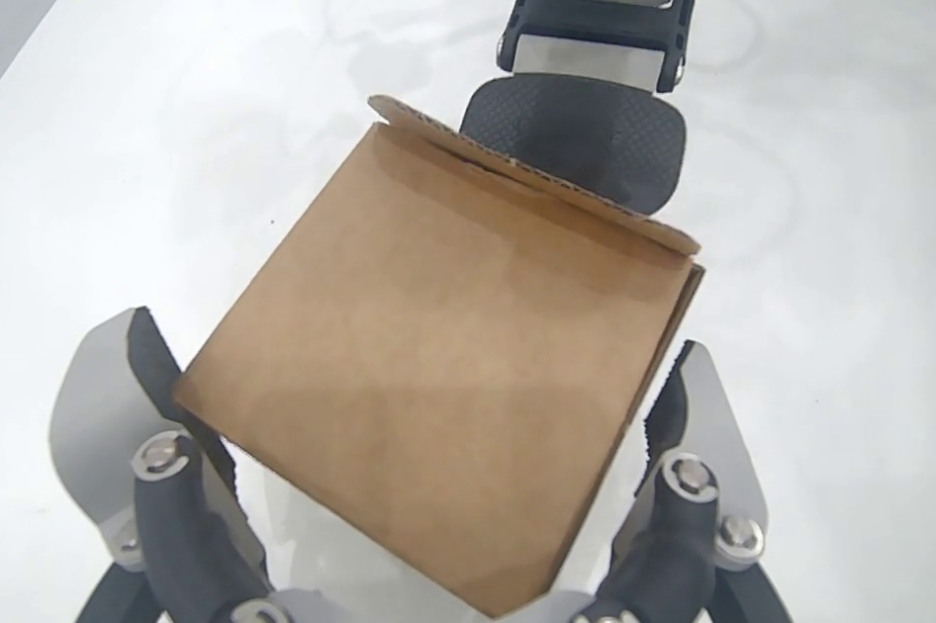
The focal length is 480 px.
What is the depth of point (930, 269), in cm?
18.3
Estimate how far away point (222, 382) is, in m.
0.09
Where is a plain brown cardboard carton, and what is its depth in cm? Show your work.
Location: (446, 348)
Opposite edges: (342, 516), (567, 184)
Span in the image = √((567 − 342)² + (516 − 184)²) = 401 px
Actual span ≈ 8.3 cm
Distance from the camera = focal length × actual span ÷ span in the image = 480 × 8.3 ÷ 401 = 9.9 cm
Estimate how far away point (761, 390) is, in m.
0.17
